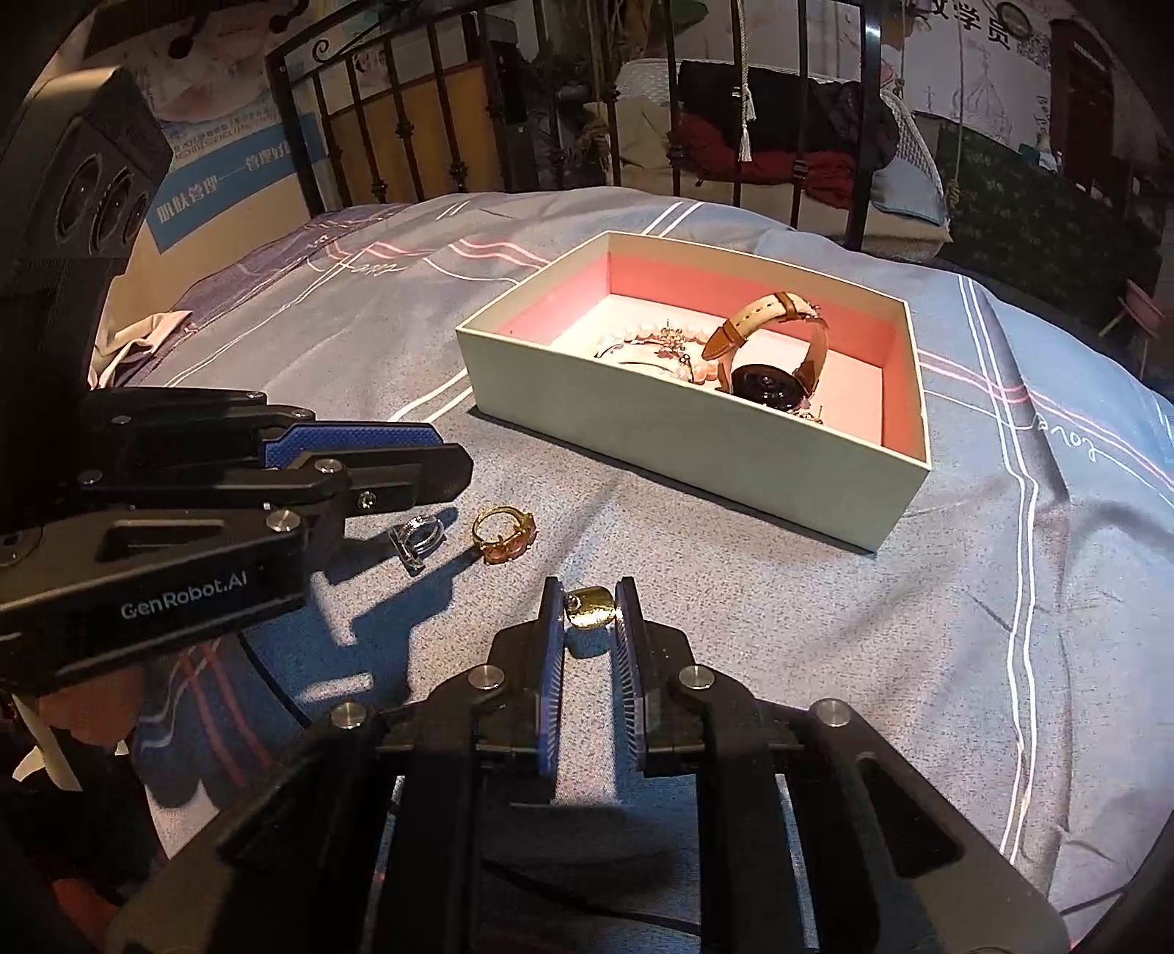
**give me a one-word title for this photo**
jewelry

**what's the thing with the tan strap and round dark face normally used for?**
it's a watch, so it's worn on the wrist to tell the time.

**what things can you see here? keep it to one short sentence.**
there's an open box with a watch and beaded jewelry in it, a few rings, two black grippers and a patterned bed sheet.

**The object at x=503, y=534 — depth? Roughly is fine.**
6 in from the camera.

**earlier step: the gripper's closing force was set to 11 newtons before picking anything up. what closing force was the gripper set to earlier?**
it was set to 11 newtons.

